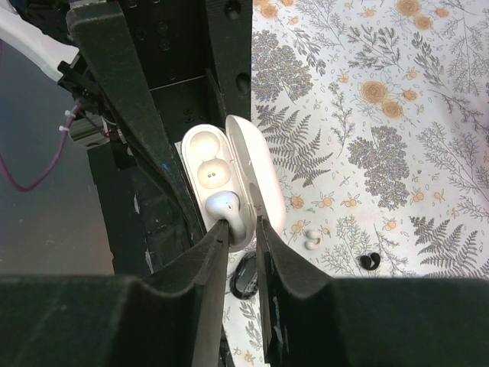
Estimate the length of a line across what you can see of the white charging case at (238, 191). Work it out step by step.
True span ~ 5.7 cm
Opposite edges: (215, 127), (253, 233)
Apparent span = sqrt((253 - 215)**2 + (233 - 127)**2) = 113 px
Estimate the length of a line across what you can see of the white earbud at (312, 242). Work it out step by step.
True span ~ 2.8 cm
Opposite edges: (311, 250), (314, 230)
Apparent span = sqrt((314 - 311)**2 + (250 - 230)**2) = 20 px
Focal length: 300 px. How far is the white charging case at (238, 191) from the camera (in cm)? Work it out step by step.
Distance from the camera = focal length * true span / apparent span = 300 * 5.7 / 113 = 15.1 cm
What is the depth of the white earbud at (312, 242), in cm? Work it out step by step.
Distance from the camera = focal length * true span / apparent span = 300 * 2.8 / 20 = 42.0 cm
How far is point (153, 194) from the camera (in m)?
0.468
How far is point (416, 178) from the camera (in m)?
0.436
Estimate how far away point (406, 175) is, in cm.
43.8
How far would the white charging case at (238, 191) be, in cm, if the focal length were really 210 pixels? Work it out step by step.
Distance from the camera = focal length * true span / apparent span = 210 * 5.7 / 113 = 10.6 cm
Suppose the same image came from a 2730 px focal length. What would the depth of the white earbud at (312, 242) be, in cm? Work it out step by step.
Distance from the camera = focal length * true span / apparent span = 2730 * 2.8 / 20 = 382.2 cm
